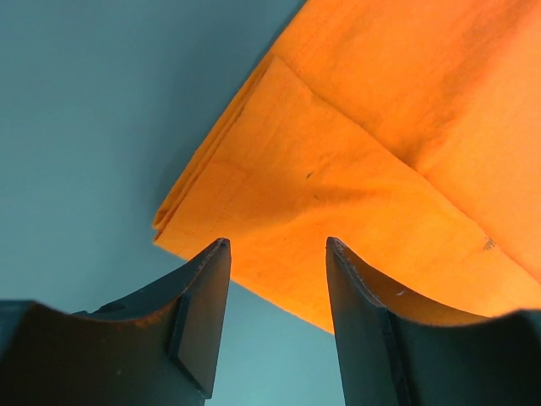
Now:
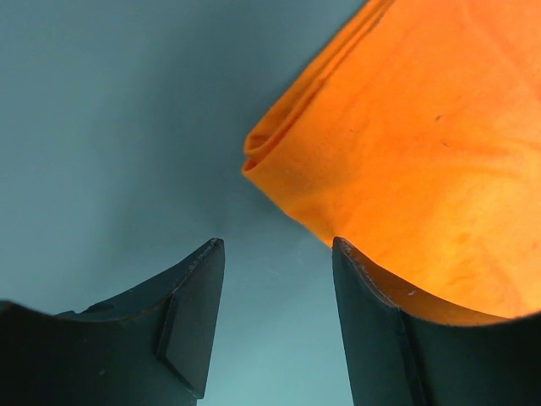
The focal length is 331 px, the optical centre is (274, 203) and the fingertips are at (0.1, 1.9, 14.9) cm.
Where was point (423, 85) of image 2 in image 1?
[288, 153]
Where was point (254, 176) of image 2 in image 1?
[161, 242]
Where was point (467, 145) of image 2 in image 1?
[334, 196]
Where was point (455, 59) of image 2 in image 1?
[311, 130]
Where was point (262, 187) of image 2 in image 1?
[170, 252]
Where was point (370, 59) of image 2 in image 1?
[240, 142]
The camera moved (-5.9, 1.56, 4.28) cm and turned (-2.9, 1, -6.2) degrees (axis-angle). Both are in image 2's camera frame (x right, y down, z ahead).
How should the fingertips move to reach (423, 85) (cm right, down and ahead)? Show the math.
Match in image 1: (288, 153)
Lens distortion: small
With the camera's turn undone = (288, 153) rotated by (2.9, -1, 6.2) degrees = (289, 137)
Disparity in x = 289 - 423 = -134 px
Pixels from centre = 289 - 274 = 15 px
Depth = (focal length × move right - pixels from centre × move ahead) / disparity = (331 × (-5.9) - 15 × 4.28) / (-134) = (-1952.9 - 64.2) / (-134) = -2017.1 / (-134) = 15.1 cm
Right of the camera = (x - centre x) × depth / focal length = (423 - 274) × 15.1 / 331 = 6.8 cm
Down from the camera = (y - centre y) × depth / focal length = (85 - 203) × 15.1 / 331 = -5.4 cm
From the fingertips = (right, down, depth) - fingertips = (6.8, -5.4, 15.1) - (0.1, 1.9, 14.9) = (6.7, -7.3, 0.2) cm
Between the fingers? no
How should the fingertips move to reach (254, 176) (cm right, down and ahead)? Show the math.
Match in image 1: (161, 242)
Lens distortion: small
With the camera's turn undone = (161, 242) rotated by (2.9, -1, 6.2) degrees = (152, 213)
Disparity in x = 152 - 254 = -102 px
Pixels from centre = 152 - 274 = -122 px
Depth = (focal length × move right - pixels from centre × move ahead) / disparity = (331 × (-5.9) - (-122) × 4.28) / (-102) = (-1952.9 - (-522.16)) / (-102) = -1430.74 / (-102) = 14.0 cm
Right of the camera = (x - centre x) × depth / focal length = (254 - 274) × 14.0 / 331 = -0.8 cm
Down from the camera = (y - centre y) × depth / focal length = (176 - 203) × 14.0 / 331 = -1.1 cm
From the fingertips = (right, down, depth) - fingertips = (-0.8, -1.1, 14.0) - (0.1, 1.9, 14.9) = (-0.9, -3.0, -0.9) cm
Between the fingers? no
